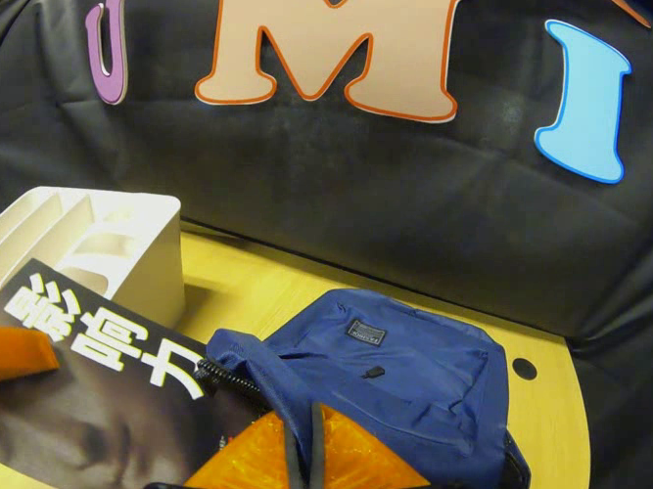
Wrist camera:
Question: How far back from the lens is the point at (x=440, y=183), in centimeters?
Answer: Around 38.5 cm.

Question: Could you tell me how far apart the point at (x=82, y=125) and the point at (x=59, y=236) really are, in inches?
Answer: Around 11.5 in.

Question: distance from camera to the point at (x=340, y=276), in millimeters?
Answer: Around 534 mm.

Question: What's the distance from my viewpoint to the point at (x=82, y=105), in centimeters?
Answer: Around 39.9 cm.

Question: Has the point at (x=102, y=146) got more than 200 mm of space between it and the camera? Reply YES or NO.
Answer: YES.

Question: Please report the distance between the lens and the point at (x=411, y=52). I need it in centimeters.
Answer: Around 28.6 cm.

